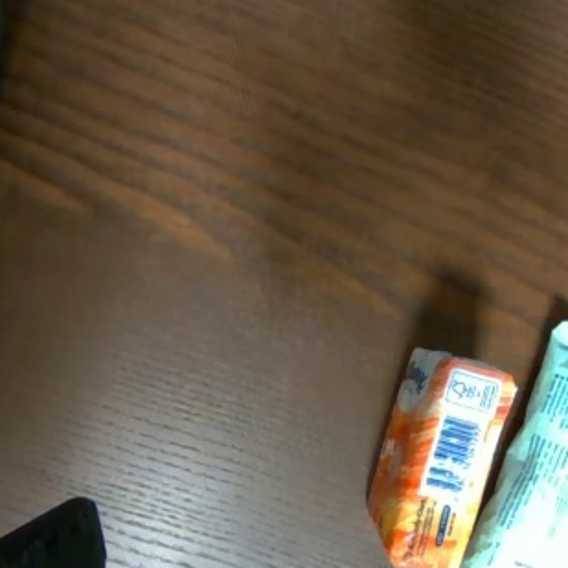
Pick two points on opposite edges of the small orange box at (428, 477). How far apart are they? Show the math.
True span ≈ 7.6 cm
Edges: (400, 567), (467, 358)
Span in pixels = √((467 - 400)² + (567 - 358)²) = 219 px
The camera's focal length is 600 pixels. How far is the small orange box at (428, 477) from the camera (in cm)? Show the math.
Depth = focal length × true span / span in pixels = 600 × 7.6 / 219 = 20.8 cm
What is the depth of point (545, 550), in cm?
23.7
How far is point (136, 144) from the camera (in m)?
0.241
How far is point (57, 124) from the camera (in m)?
0.238
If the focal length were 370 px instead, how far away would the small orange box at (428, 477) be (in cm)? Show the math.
Depth = focal length × true span / span in pixels = 370 × 7.6 / 219 = 12.8 cm
